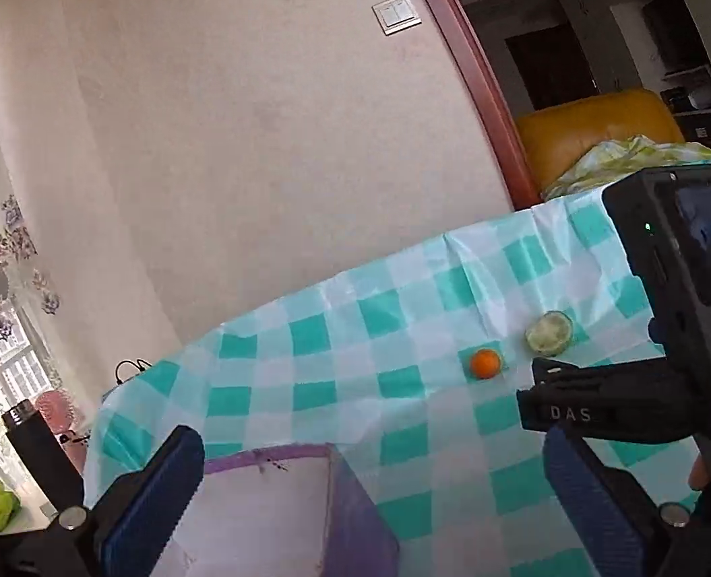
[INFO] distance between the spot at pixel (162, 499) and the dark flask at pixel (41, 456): 50.2 centimetres.
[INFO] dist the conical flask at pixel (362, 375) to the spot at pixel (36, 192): Not found.
